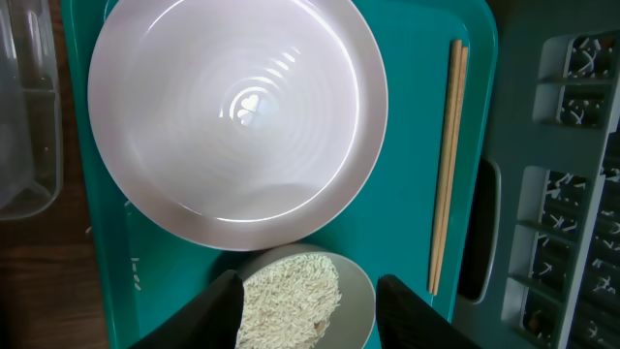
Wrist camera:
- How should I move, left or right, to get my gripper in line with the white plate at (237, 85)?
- Left
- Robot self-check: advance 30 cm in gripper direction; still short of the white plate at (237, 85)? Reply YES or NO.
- NO
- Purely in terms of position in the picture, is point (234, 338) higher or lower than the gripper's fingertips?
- Lower
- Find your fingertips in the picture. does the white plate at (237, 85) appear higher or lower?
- Higher
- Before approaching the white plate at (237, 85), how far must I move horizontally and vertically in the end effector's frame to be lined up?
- Left by 4.9 cm / up by 3.4 cm
